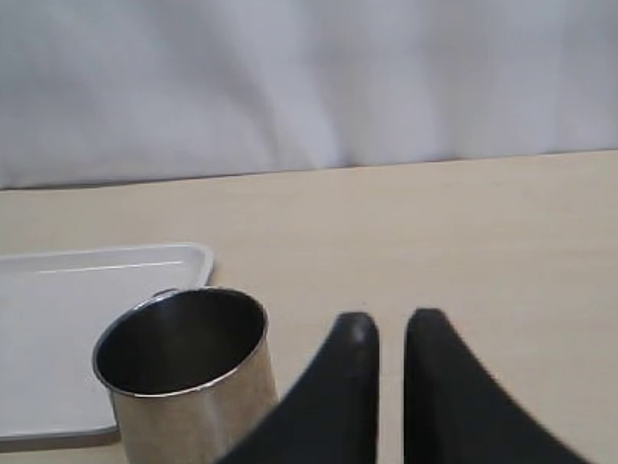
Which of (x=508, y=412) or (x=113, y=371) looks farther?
(x=113, y=371)

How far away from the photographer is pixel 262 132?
714mm

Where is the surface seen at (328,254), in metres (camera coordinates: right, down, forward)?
(0.015, 0.018, 0.578)

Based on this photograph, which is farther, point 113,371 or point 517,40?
point 517,40

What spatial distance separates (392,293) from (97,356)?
0.725ft

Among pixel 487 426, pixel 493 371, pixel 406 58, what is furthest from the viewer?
pixel 406 58

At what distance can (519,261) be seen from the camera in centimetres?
53.7

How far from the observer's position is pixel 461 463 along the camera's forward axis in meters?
0.073

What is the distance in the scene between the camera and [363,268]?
1.818 feet

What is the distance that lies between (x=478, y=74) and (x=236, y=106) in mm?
224

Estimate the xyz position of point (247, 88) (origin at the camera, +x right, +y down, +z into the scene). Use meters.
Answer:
(-0.057, -0.132, 0.693)

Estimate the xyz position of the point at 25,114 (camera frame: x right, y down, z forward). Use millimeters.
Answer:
(-266, -112, 733)

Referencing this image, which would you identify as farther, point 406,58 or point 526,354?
point 406,58

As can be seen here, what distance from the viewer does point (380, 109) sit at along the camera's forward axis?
0.689m

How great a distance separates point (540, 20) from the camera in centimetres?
63.2

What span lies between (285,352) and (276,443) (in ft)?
1.330

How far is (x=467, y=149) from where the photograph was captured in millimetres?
700

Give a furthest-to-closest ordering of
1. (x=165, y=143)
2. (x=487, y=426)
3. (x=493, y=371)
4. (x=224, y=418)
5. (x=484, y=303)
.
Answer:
1. (x=165, y=143)
2. (x=484, y=303)
3. (x=493, y=371)
4. (x=224, y=418)
5. (x=487, y=426)

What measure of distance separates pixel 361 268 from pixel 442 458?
48.0cm

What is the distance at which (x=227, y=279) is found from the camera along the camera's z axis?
566 mm

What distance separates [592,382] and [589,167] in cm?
29.4

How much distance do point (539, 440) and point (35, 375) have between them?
0.464m

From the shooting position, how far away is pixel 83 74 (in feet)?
2.311
